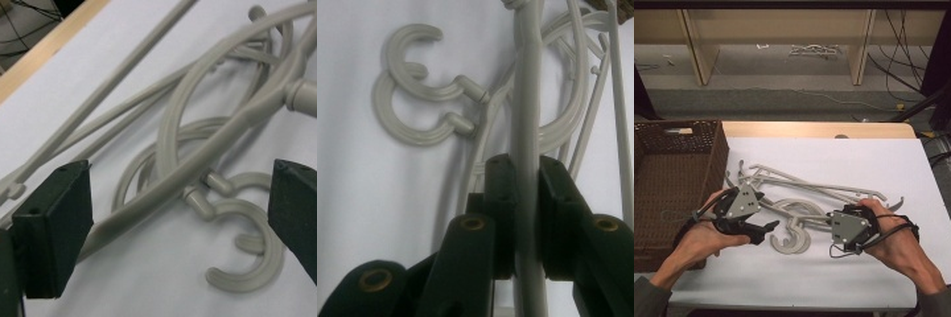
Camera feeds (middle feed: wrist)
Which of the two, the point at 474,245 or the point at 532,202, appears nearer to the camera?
the point at 474,245

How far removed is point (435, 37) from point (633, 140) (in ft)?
1.039

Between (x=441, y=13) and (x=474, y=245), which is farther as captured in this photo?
(x=441, y=13)

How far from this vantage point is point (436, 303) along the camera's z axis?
0.048m

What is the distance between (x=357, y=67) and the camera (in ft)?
0.657

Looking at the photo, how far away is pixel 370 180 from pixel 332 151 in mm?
29

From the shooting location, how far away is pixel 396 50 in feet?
0.700

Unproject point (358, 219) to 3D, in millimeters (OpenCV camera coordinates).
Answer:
(-74, 39, 187)

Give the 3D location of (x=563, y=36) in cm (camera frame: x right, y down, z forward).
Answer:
(10.0, -13.9, 32.0)

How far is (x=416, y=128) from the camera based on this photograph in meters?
0.218

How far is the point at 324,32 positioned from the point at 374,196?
0.365 feet

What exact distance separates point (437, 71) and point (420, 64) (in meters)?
0.015

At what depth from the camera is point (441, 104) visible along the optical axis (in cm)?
23.3

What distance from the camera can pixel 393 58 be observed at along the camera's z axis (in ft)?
0.692

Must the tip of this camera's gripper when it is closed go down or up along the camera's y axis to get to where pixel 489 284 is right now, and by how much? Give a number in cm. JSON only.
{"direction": "down", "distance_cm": 1.6}

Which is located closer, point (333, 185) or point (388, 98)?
point (333, 185)

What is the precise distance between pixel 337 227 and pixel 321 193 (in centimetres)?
2.3

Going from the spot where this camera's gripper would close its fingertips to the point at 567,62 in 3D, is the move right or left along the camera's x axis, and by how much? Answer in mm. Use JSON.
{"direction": "right", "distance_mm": 93}

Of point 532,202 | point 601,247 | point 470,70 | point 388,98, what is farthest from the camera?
point 470,70

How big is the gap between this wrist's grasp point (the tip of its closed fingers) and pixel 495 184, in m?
0.031

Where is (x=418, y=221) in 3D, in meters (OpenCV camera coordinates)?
(-0.041, 0.045, 0.208)

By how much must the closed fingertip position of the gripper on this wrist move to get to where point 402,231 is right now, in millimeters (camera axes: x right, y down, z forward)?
(-66, 44, 89)

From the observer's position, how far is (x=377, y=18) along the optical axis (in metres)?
0.213

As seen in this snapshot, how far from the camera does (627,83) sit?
16.21 inches

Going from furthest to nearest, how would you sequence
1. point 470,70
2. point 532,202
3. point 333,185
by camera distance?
point 470,70 → point 333,185 → point 532,202

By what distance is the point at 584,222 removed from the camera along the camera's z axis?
0.069 metres

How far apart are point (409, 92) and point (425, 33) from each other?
0.169 feet
